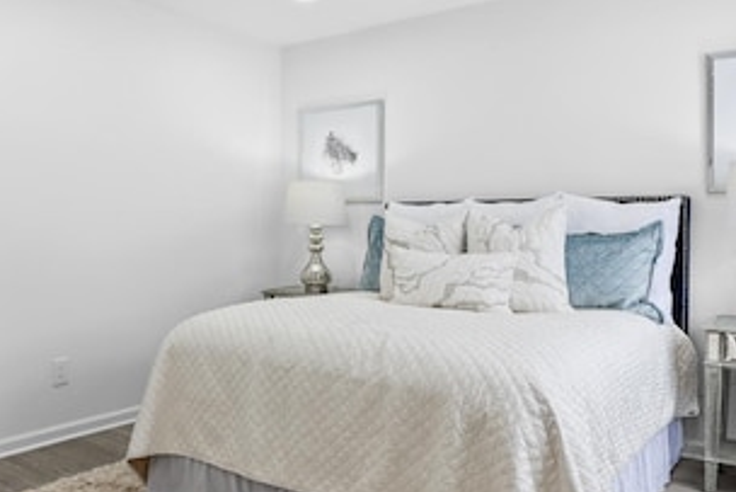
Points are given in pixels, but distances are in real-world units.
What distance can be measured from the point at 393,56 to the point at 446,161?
0.76 metres

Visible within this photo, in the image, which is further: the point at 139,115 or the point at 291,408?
the point at 139,115

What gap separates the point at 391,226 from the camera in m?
3.68

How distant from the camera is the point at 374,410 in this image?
82.2 inches

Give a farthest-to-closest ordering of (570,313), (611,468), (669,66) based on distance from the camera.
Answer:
(669,66)
(570,313)
(611,468)

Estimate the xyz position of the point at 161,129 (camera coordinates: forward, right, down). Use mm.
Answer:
(3913, -1228, -688)

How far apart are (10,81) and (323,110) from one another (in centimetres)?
215

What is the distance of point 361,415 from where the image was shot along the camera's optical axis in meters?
2.11

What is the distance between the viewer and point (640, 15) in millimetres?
3718

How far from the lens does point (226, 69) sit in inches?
174

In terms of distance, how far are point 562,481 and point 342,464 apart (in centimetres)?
63

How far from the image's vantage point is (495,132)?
412 cm

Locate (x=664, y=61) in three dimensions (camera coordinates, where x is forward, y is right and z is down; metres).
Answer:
(3.67, 1.38, -0.89)

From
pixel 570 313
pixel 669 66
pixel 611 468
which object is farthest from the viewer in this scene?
pixel 669 66

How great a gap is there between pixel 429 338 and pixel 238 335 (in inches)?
26.3

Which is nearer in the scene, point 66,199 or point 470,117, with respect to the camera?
point 66,199

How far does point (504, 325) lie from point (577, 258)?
0.93 m

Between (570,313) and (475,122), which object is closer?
(570,313)

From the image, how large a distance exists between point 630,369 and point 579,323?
0.27m

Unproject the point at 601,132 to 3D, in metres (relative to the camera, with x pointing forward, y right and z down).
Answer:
(3.83, 1.15, -0.58)

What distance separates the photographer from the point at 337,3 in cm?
399

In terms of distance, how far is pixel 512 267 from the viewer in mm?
3174

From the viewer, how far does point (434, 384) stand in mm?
2002
